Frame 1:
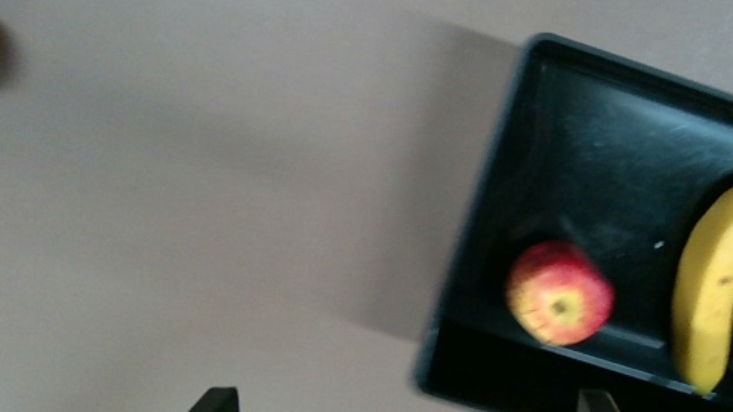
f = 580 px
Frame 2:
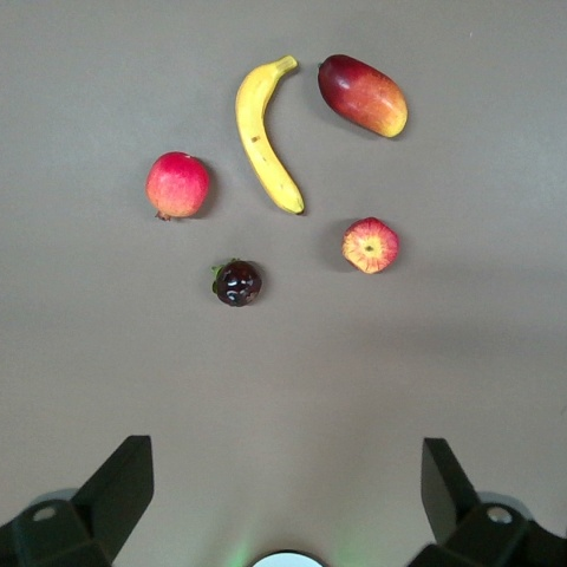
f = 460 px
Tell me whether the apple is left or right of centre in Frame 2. right
